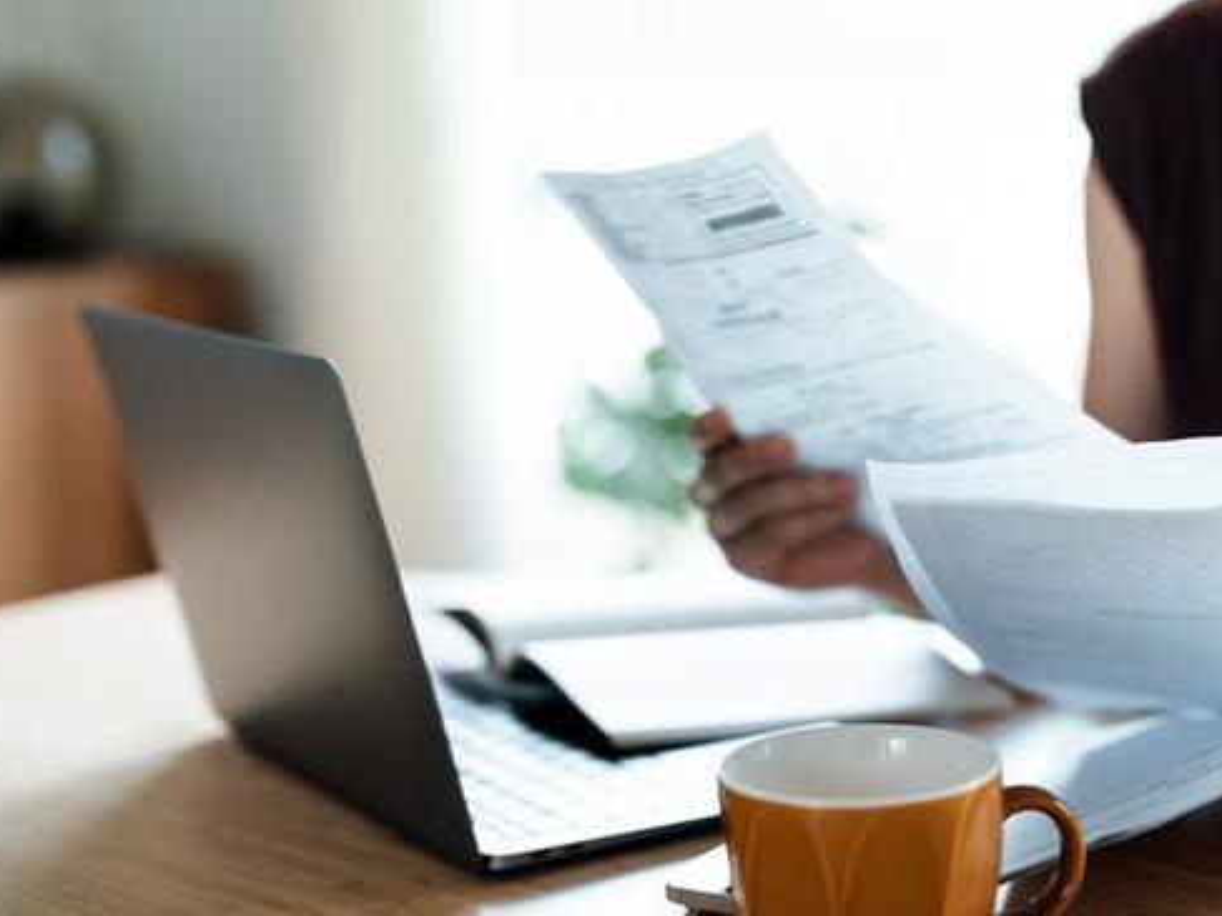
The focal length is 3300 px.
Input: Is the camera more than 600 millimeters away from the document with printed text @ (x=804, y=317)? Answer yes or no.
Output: Yes
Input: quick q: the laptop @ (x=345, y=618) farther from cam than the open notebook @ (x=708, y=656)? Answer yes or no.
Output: No
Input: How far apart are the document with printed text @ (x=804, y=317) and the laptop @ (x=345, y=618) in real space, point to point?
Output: About 22.9 centimeters
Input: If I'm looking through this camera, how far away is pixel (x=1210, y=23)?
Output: About 170.6 centimeters
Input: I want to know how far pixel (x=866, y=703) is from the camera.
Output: About 140.3 centimeters
